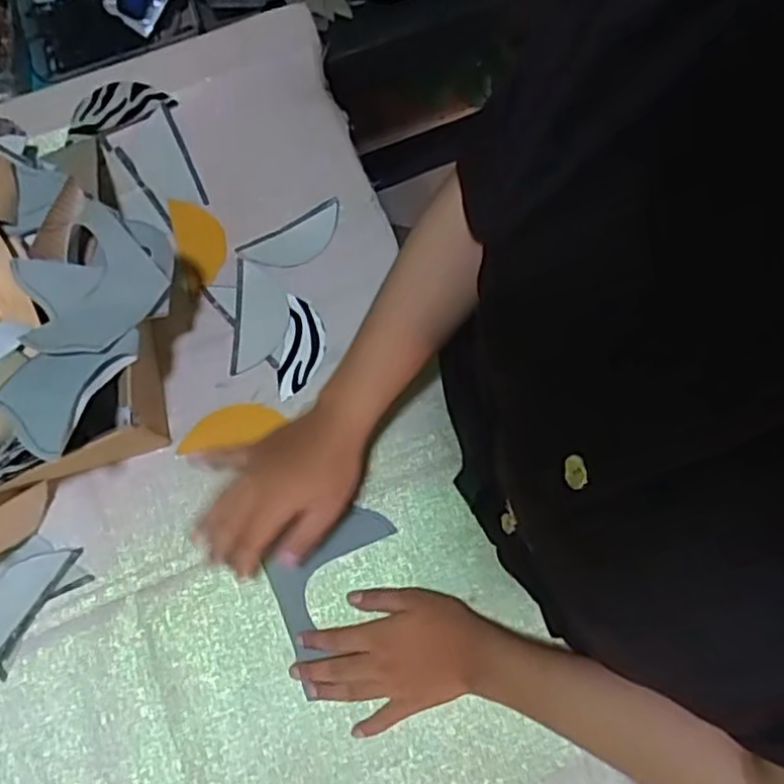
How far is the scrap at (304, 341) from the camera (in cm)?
65.8
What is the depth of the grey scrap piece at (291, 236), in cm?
68.8
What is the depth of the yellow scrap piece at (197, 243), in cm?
68.9
